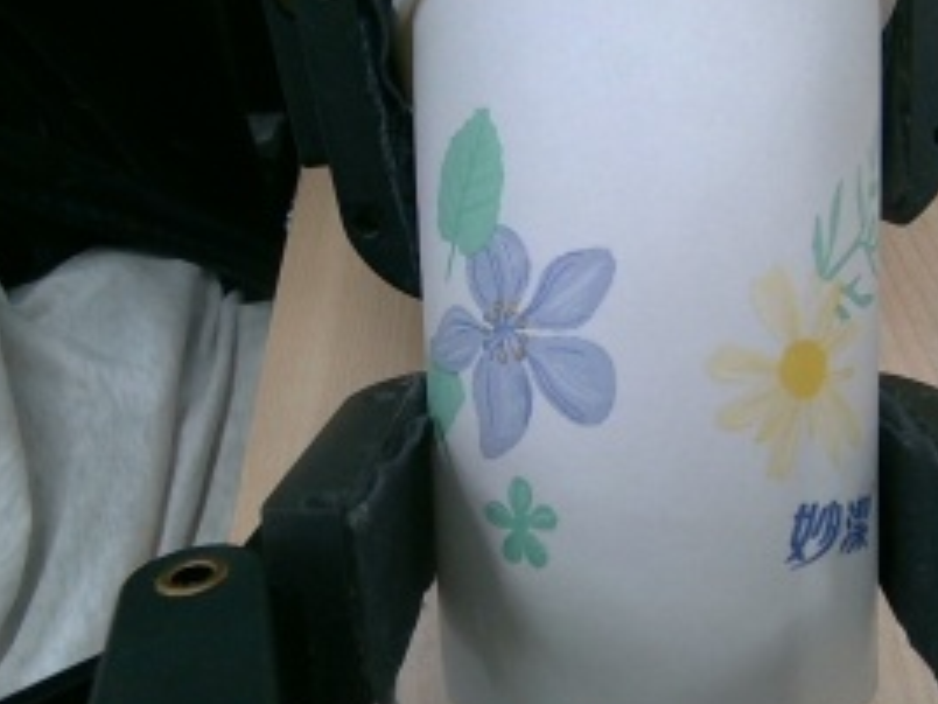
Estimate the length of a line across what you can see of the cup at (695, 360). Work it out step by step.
True size ≈ 4.7 cm
Opposite edges: (428, 360), (876, 360)
Size in the image = 876 - 428 = 448 px
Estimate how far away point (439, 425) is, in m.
0.08
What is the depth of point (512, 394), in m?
0.07
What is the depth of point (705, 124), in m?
0.07
